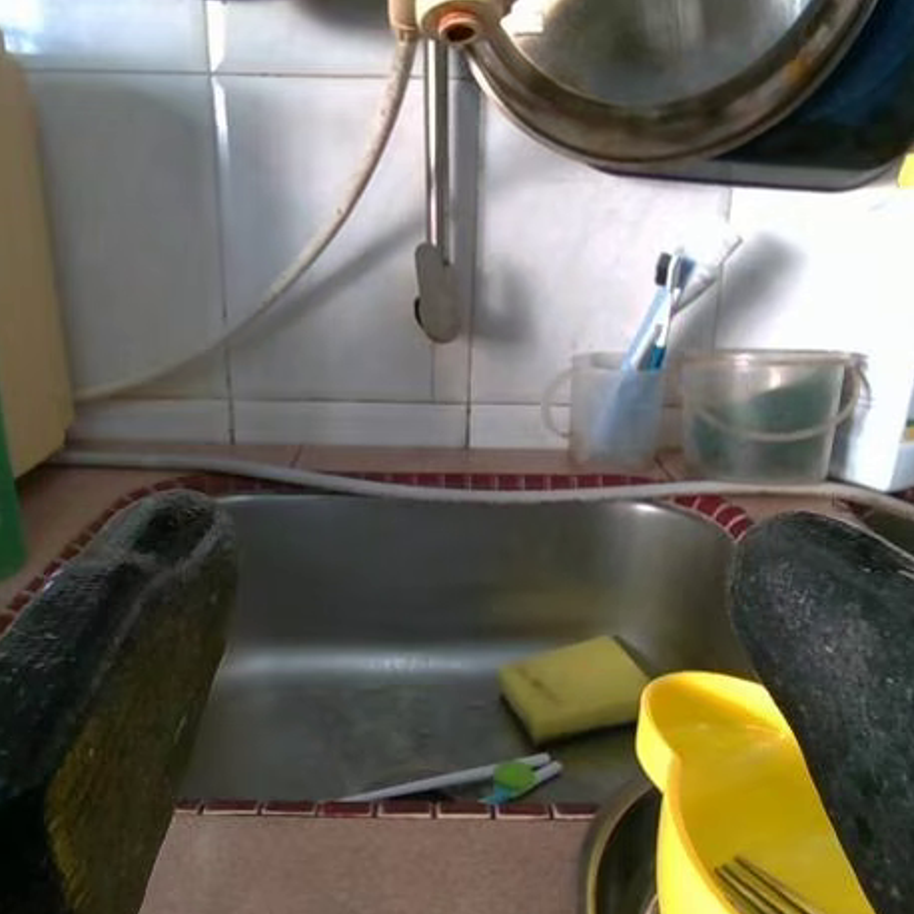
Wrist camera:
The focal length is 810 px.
Q: If the robot picked up the sponge, which way would it have to carry it in the image to reach the cup, down or up?
A: up
Q: left or right: which way should the cup move to be centred horizontally in the shot?
A: left
